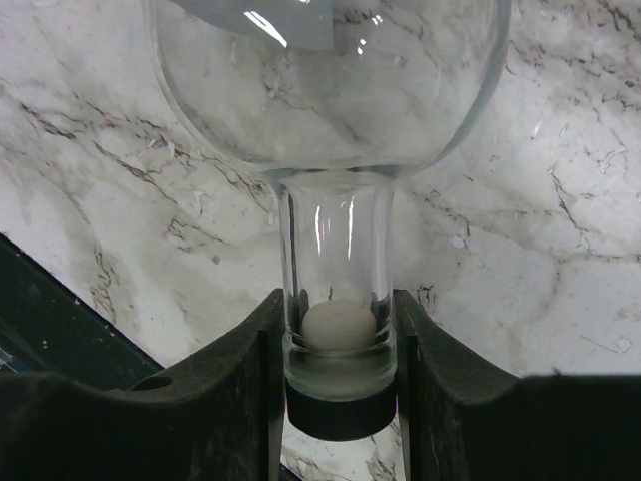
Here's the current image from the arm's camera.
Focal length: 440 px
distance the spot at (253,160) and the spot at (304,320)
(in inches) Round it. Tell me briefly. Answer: Roughly 3 inches.
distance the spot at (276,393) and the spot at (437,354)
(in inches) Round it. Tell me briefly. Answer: Roughly 2 inches.
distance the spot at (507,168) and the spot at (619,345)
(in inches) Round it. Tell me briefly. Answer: Roughly 4 inches.
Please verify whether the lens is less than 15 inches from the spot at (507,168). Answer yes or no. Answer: Yes
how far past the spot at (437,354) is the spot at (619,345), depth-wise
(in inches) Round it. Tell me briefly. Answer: By about 3 inches.
